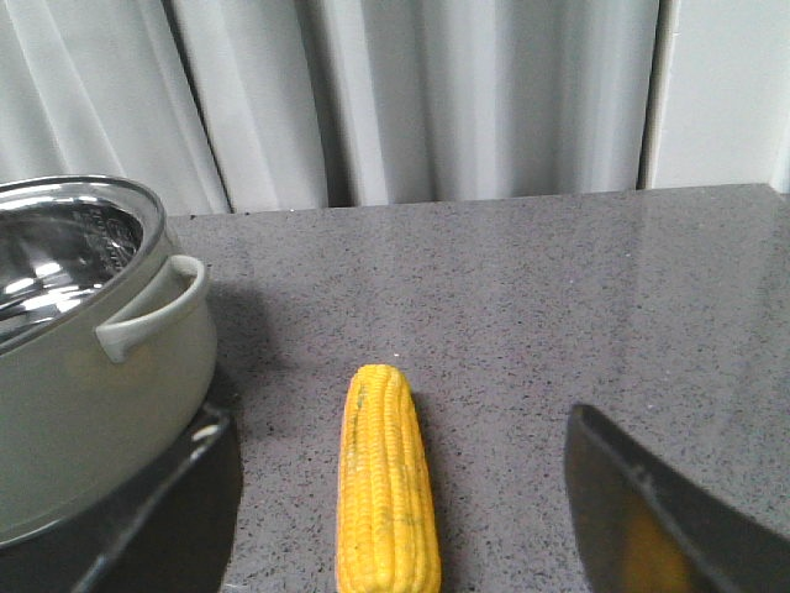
Prompt: Locate the yellow corn at 388,546 first; is the pot at 108,334 on its left or right side in the image?
Response: left

Prompt: If the yellow corn at 388,546 were slid to the pot at 108,334, which way would it move in the image, down or up?
Response: up

